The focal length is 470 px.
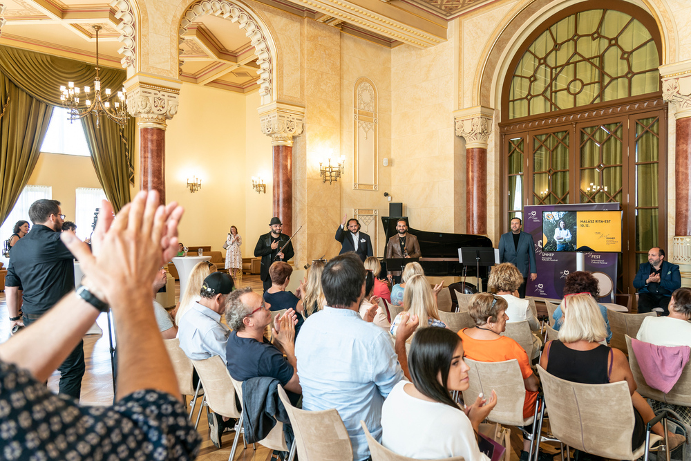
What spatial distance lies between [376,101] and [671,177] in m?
5.67

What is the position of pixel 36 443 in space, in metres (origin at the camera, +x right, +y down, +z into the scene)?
(-0.36, 0.25, 0.54)

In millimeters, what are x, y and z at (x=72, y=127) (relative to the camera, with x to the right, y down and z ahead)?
(-7094, -2679, 12109)

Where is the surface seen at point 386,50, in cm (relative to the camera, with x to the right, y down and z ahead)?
(92, -404, 1042)

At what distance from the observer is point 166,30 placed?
7.26 m

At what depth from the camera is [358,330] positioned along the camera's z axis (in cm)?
199

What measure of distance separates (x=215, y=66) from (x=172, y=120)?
6.56 ft

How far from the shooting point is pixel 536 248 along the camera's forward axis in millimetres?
8062

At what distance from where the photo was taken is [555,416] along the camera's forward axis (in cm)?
247

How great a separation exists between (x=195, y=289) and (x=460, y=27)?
26.4 ft

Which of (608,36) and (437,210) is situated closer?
(608,36)

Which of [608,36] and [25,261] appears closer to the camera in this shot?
[25,261]

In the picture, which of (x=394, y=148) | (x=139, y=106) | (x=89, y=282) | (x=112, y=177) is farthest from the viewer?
(x=112, y=177)

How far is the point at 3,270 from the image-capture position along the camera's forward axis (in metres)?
10.5

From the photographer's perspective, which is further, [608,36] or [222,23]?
[222,23]

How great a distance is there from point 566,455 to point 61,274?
146 inches

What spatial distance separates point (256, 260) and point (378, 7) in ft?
26.3

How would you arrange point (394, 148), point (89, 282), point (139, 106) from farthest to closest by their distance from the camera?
point (394, 148) > point (139, 106) > point (89, 282)

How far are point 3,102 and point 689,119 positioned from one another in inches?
532

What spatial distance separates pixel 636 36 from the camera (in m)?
7.55

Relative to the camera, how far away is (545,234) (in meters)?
7.95

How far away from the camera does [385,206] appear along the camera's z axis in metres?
10.3

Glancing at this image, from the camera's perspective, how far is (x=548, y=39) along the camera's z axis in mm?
8672
